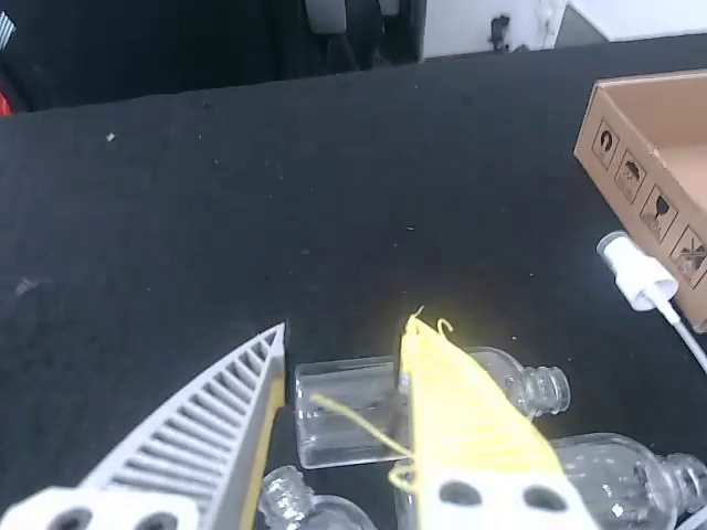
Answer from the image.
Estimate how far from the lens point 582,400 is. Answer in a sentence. The distance from the camera to point 582,400 is 23 cm.
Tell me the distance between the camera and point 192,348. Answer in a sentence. The depth of point 192,348 is 27 cm.
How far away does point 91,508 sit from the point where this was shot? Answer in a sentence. By my estimate, point 91,508 is 7 cm from the camera.
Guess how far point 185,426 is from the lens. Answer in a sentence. In this image, the depth of point 185,426 is roughly 9 cm.
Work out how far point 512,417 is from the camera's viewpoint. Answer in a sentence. In this image, the depth of point 512,417 is roughly 10 cm.
